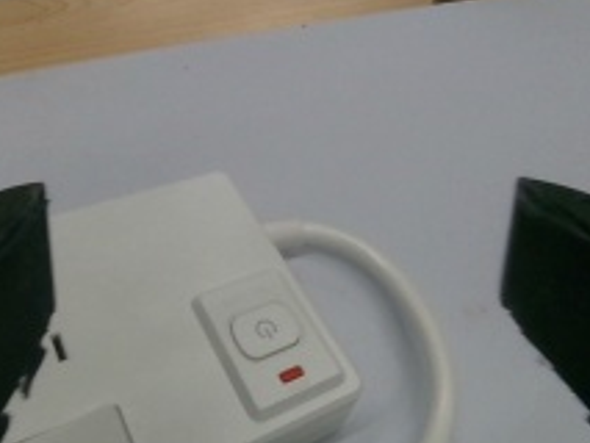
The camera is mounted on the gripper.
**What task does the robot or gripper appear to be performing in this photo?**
The gripper appears to be approaching a white electrical device, possibly to press its button.

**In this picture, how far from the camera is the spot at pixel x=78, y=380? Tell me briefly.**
The spot at pixel x=78, y=380 sits about 5.8 in away.

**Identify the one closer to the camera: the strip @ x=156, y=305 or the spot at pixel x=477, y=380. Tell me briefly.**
That would be the strip @ x=156, y=305.

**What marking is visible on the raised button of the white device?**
A power symbol

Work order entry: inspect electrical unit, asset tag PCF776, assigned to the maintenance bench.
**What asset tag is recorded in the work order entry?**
PCF776

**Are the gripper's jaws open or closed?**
Open

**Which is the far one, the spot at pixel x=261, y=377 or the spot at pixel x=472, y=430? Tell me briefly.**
That's the spot at pixel x=472, y=430.

